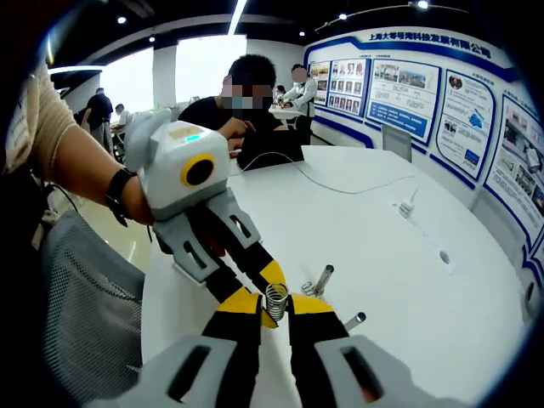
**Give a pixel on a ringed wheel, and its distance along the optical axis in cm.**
I can't spot any ringed wheel.

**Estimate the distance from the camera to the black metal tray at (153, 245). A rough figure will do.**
This photo doesn't show any black metal tray.

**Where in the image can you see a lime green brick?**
I can't answer that: there isn't a lime green brick in the photo.

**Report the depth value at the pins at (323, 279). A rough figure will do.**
Roughly 21 cm.

